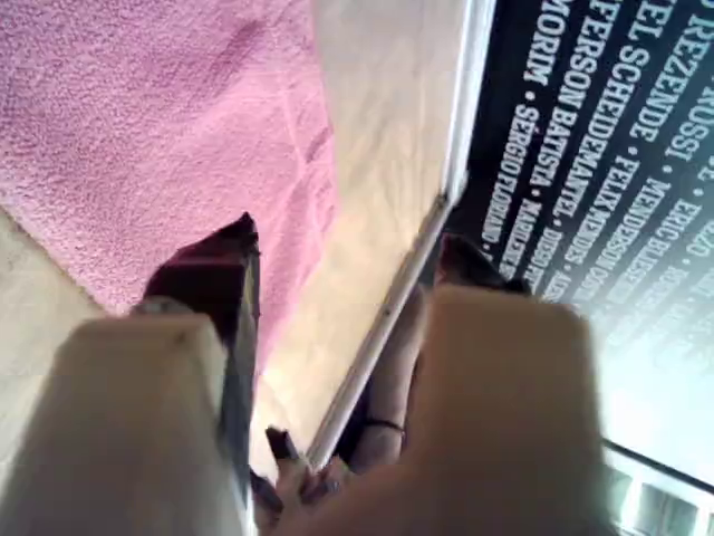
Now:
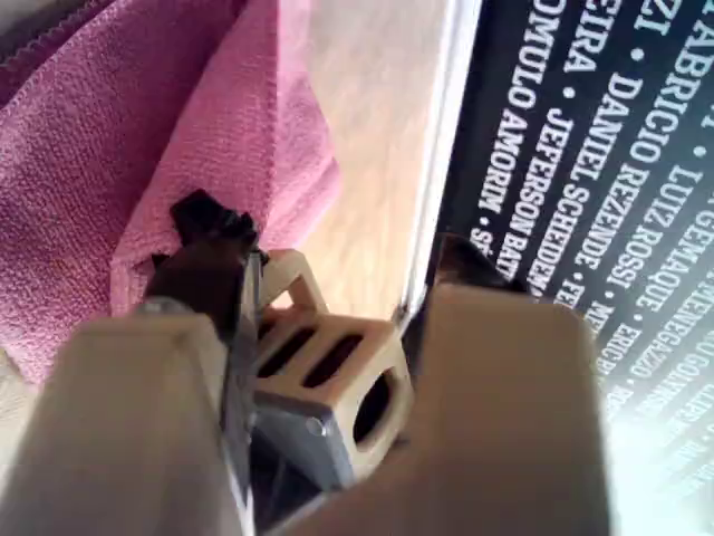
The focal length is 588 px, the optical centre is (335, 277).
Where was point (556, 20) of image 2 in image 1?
out of view
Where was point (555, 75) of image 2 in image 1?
out of view
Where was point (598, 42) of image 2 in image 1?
out of view
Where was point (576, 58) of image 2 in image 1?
out of view
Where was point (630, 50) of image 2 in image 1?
out of view
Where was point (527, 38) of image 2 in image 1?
out of view
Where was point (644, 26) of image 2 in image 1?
out of view
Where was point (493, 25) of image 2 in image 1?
out of view
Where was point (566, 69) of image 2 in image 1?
out of view
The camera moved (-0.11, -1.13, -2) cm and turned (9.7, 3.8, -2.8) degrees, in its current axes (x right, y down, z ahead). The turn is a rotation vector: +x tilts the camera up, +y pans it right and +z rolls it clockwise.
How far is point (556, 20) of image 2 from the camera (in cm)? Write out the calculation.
In image 1: out of view, so can't triangulate
Depth by eye ≈ 51.7 cm
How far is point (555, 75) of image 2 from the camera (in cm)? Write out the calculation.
In image 1: out of view, so can't triangulate
Depth by eye ≈ 55.8 cm
